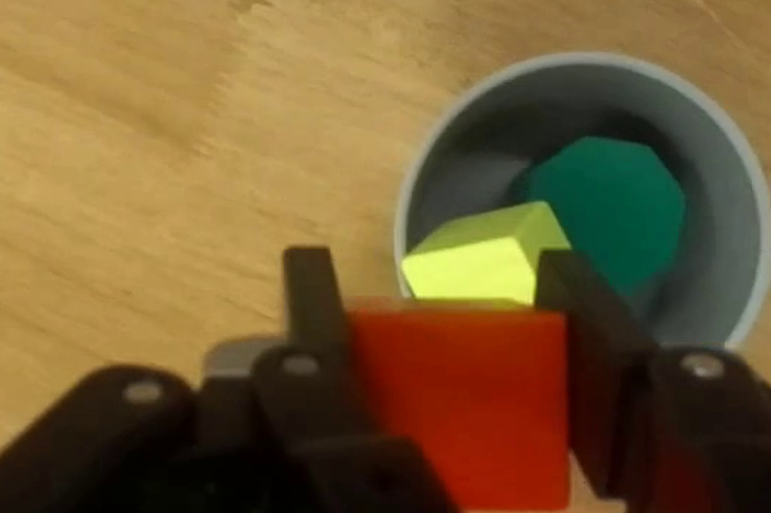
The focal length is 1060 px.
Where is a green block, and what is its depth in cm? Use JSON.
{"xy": [607, 207], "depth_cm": 26.3}
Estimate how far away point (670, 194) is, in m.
0.26
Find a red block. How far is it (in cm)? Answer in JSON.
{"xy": [463, 412], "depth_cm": 14.9}
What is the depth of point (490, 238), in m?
0.24
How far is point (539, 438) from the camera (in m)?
0.15
